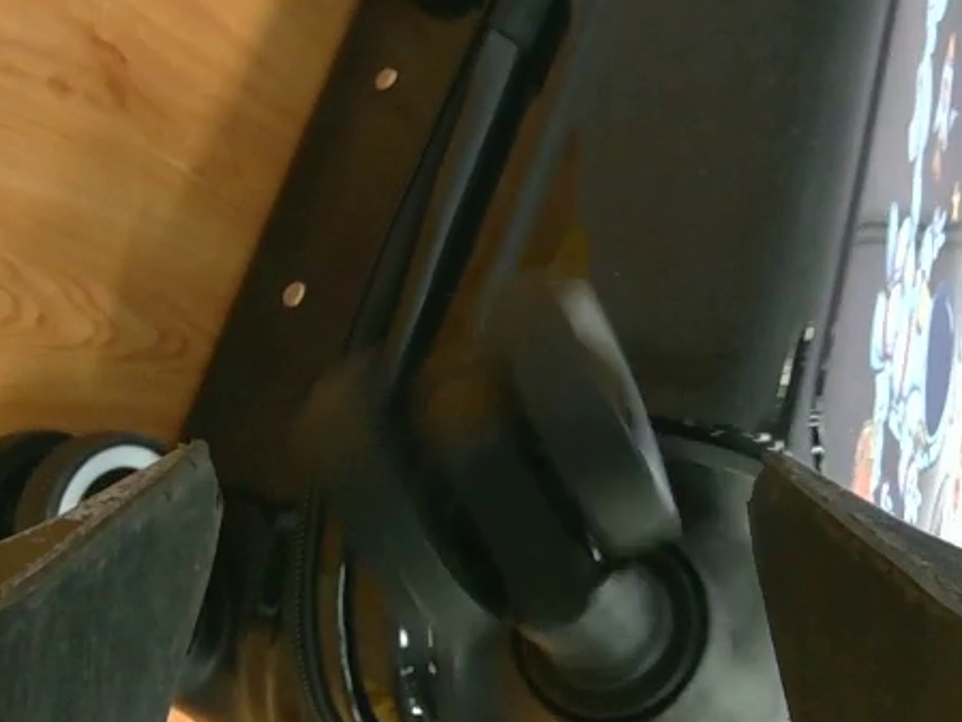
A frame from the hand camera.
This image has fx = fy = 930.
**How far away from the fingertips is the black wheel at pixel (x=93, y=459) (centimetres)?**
15.1 centimetres

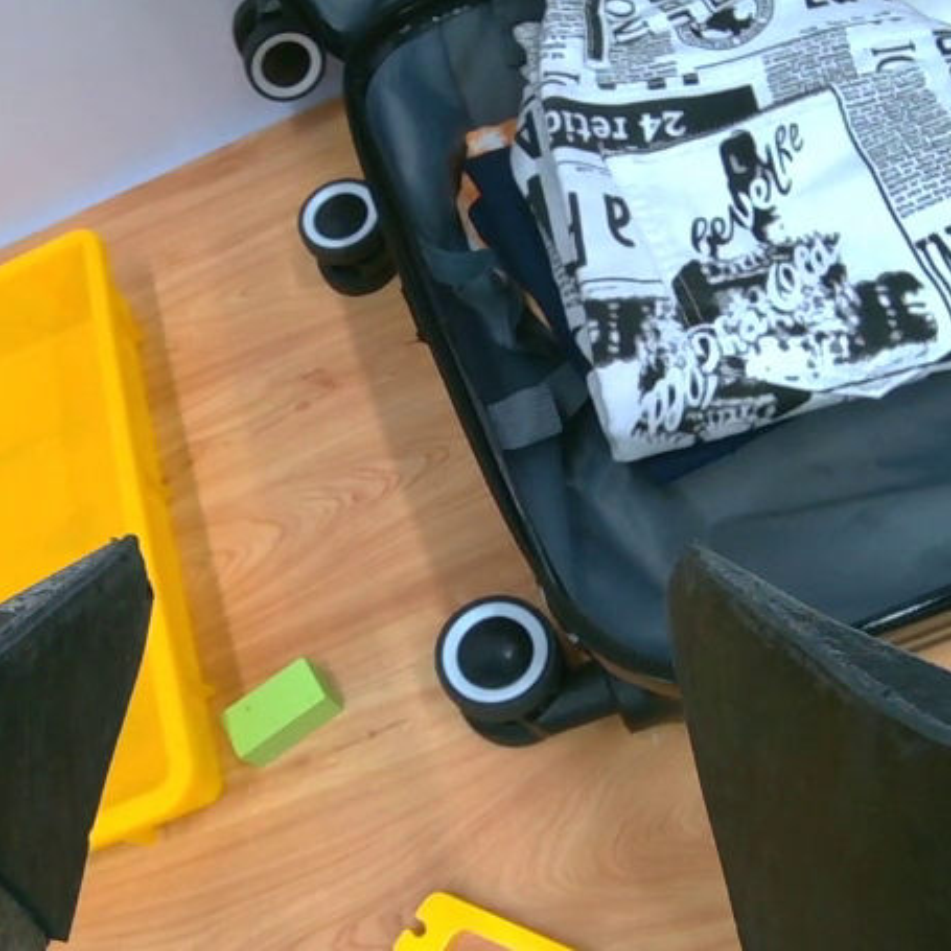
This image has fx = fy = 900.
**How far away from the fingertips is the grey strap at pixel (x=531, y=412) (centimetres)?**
23.5 centimetres

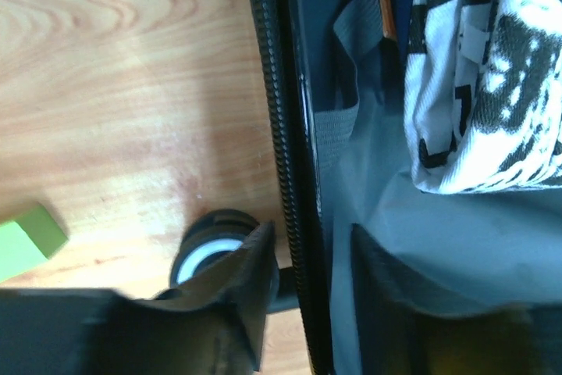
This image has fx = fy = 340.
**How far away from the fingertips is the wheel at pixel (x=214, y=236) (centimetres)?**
4.8 centimetres

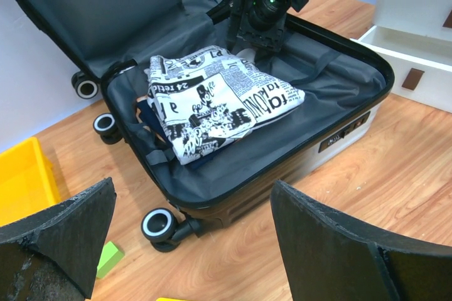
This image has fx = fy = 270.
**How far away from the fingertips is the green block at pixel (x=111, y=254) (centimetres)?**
34.2 centimetres

